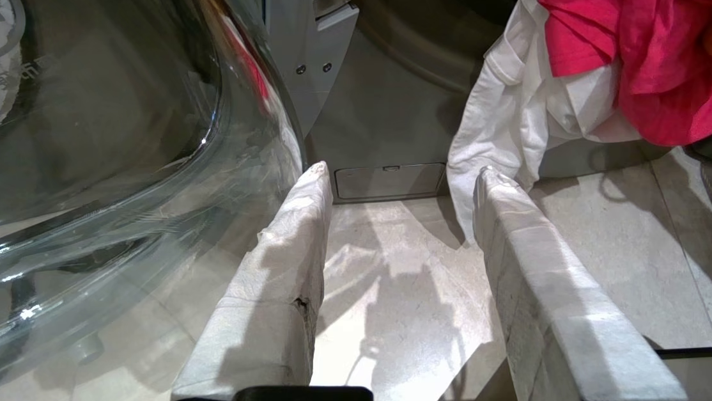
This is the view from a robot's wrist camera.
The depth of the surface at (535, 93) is 12 inches.
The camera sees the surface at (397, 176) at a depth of 24 inches.
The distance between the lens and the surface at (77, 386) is 25 inches.
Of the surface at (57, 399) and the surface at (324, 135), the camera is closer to the surface at (324, 135).
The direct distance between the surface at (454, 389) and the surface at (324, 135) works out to 17 inches.
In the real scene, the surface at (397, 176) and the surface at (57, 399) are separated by 25 inches, point to point.
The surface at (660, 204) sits 29 inches from the camera.
